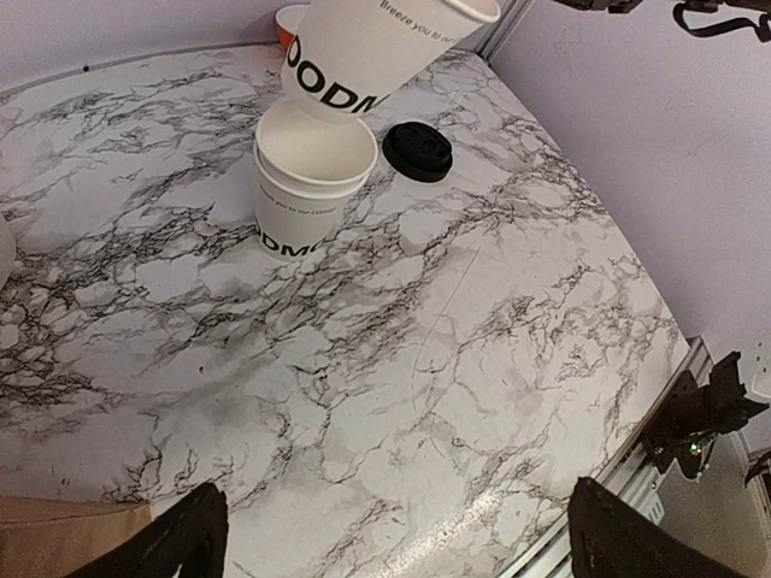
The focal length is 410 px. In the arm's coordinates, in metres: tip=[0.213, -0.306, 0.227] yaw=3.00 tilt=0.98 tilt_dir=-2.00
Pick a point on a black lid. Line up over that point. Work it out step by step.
Black lid: at (416, 147)
Going straight down, the gripper lands at: (284, 496)
Offset right in the picture ~ 0.109 m
Offset up in the picture ~ 0.375 m
Picture right, in the arm's axes = (cos(yaw), sin(yaw)) = (cos(3.00), sin(3.00)) = (-0.990, 0.141)
Picture up, in the arm's axes = (-sin(yaw), cos(yaw)) = (-0.141, -0.990)
Move = offset right * picture right + offset up * picture up = 0.109 * (-0.990, 0.141) + 0.375 * (-0.141, -0.990) = (-0.161, -0.356) m
Target = tip + move = (0.213, -0.306) + (-0.161, -0.356) = (0.052, -0.662) m
Length of the move = sqrt((-0.161)**2 + (-0.356)**2) = 0.391 m
Lined up to begin with (within 0.02 m)? 0.391 >= 0.02, so no
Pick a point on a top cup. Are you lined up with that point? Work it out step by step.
Top cup: at (354, 51)
Going straight down, the gripper lands at: (284, 496)
Offset right in the picture ~ -0.020 m (measured in the arm's xy plane; from this camera angle, the point appears right of the landing spot)
Offset up in the picture ~ 0.197 m
Picture right, in the arm's axes = (cos(yaw), sin(yaw)) = (cos(3.00), sin(3.00)) = (-0.990, 0.141)
Picture up, in the arm's axes = (-sin(yaw), cos(yaw)) = (-0.141, -0.990)
Move = offset right * picture right + offset up * picture up = -0.020 * (-0.990, 0.141) + 0.197 * (-0.141, -0.990) = (-0.008, -0.198) m
Target = tip + move = (0.213, -0.306) + (-0.008, -0.198) = (0.205, -0.504) m
Length of the move = sqrt((-0.008)**2 + (-0.198)**2) = 0.198 m
Lined up (within 0.02 m)? 0.198 >= 0.02, so no
